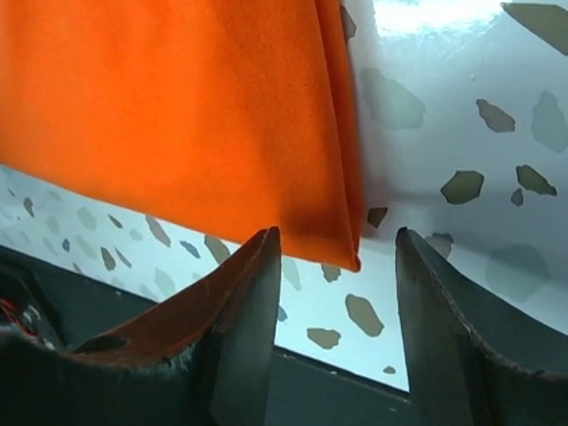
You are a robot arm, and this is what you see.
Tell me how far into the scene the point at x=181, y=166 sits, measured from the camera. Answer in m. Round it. 0.17 m.
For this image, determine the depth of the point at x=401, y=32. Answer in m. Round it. 0.12 m.
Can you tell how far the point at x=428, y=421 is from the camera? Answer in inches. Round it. I'd estimate 4 in.
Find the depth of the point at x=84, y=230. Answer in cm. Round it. Roughly 32 cm.
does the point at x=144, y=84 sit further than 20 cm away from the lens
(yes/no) No
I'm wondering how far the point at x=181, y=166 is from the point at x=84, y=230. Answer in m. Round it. About 0.16 m apart.
